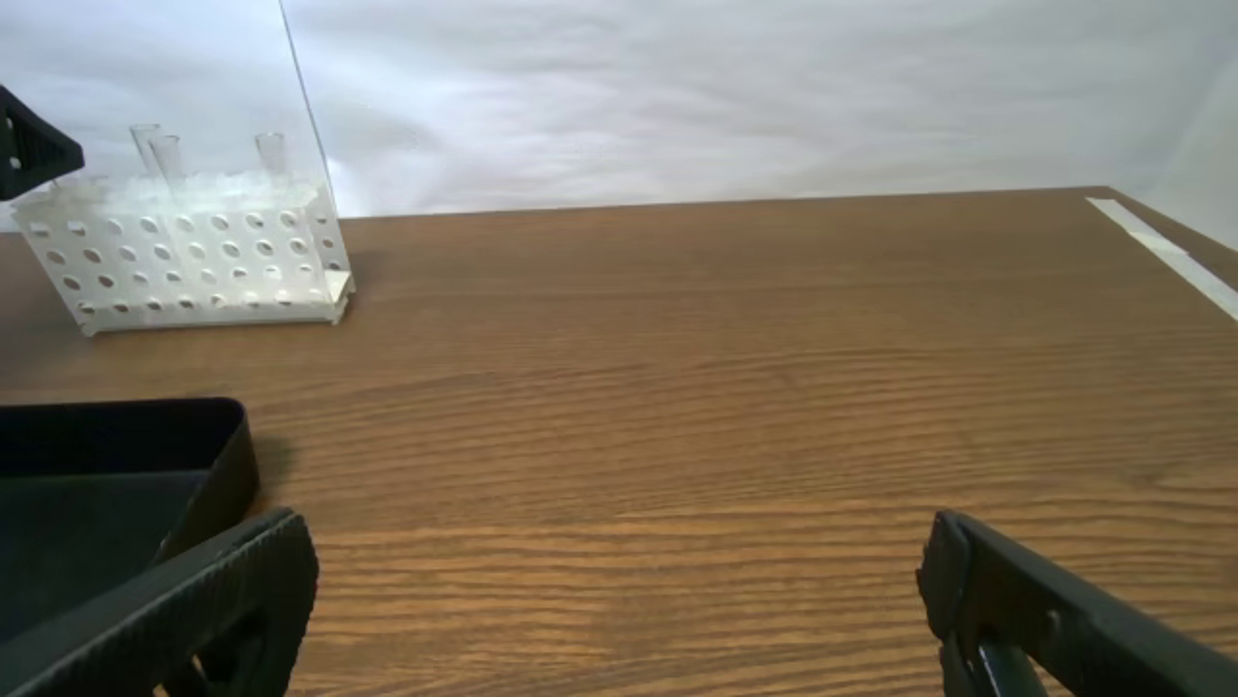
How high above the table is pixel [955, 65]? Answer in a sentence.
It's 119 mm up.
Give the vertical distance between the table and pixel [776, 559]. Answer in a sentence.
Its height is 0 mm.
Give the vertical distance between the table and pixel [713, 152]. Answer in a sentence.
Its height is 48 mm.
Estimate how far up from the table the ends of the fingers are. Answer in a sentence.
I'd estimate 160 mm.
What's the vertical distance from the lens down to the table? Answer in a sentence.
The camera is at 243 mm.
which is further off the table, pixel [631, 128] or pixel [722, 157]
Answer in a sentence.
Pixel [631, 128] is higher.
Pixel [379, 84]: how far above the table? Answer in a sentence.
Its height is 119 mm.
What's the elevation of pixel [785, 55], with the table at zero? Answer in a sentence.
It's 131 mm up.
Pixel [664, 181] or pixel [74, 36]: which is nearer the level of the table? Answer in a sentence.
It's pixel [664, 181].
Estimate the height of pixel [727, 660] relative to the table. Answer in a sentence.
It's 0 mm up.
